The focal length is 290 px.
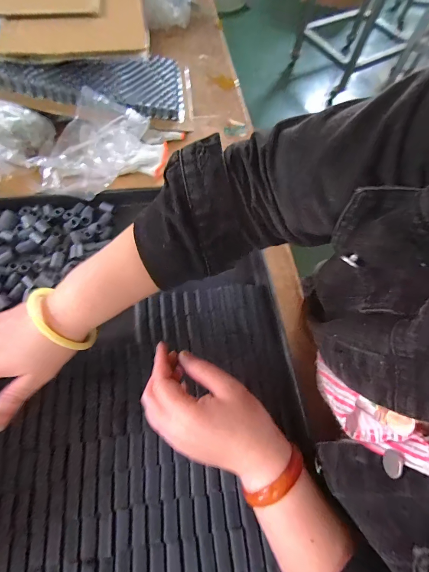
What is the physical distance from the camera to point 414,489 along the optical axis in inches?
7.01

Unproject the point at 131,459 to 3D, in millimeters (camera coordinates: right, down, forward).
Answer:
(-85, 178, 300)

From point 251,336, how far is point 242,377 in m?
0.05

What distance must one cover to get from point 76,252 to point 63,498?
0.27 meters

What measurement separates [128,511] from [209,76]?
2.451 feet

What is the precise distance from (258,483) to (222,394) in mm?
75

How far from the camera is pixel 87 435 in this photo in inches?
12.02

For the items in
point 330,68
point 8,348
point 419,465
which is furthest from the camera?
point 330,68

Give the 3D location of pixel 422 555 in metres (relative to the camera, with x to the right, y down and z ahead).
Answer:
(0.110, 0.143, 0.155)

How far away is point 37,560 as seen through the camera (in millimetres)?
261

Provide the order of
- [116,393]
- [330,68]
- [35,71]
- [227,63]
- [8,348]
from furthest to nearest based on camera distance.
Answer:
1. [330,68]
2. [227,63]
3. [35,71]
4. [116,393]
5. [8,348]

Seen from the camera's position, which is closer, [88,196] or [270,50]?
[88,196]

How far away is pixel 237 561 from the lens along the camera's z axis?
0.27 meters

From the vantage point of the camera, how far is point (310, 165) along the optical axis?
0.690ft

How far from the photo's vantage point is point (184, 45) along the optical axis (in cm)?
70.4

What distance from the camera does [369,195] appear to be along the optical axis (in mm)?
192

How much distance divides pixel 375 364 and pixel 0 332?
0.31 metres

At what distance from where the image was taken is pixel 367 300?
222mm

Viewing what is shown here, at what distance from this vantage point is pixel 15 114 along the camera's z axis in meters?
0.43

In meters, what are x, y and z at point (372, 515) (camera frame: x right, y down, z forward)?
(0.106, 0.153, 0.196)

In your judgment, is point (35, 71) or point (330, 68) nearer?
point (35, 71)

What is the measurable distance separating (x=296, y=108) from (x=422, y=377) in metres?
2.06

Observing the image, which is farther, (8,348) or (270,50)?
(270,50)
